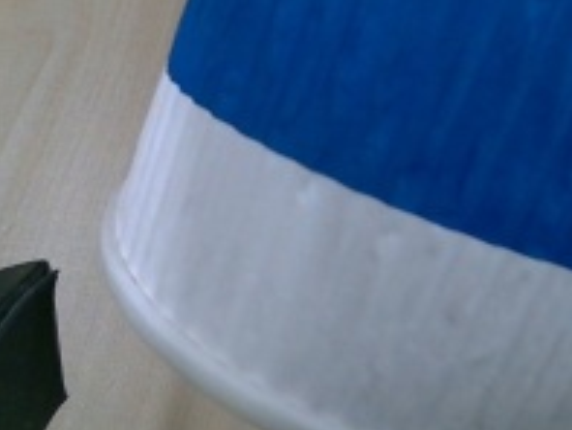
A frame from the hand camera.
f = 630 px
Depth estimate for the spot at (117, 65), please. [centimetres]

19.4 centimetres

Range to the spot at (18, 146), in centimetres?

18.0 centimetres

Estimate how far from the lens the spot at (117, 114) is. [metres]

0.188 metres

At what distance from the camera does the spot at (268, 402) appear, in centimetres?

7.5 centimetres

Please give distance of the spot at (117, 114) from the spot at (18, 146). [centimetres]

3.0 centimetres

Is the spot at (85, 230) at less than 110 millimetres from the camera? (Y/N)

N

